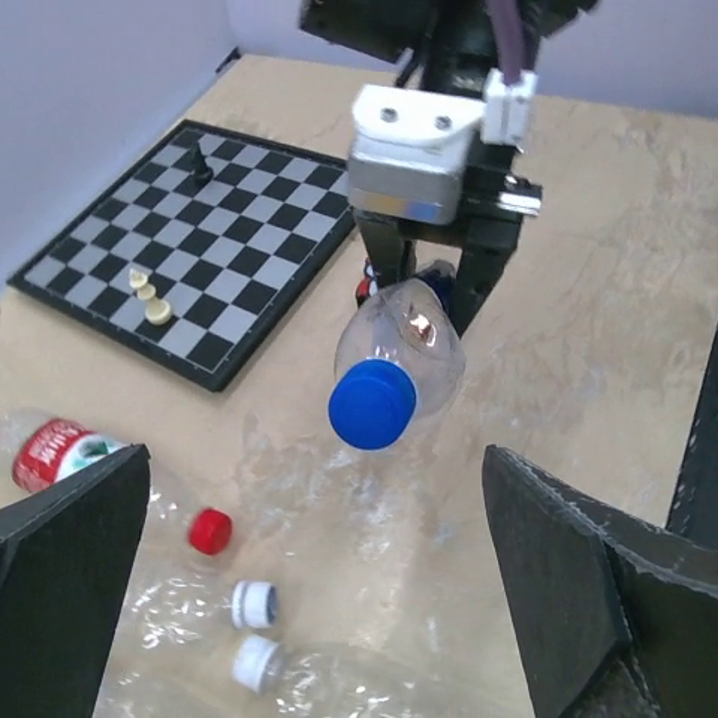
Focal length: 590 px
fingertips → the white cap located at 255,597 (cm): 27.6
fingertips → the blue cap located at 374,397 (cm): 6.6
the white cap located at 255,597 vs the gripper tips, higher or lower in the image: lower
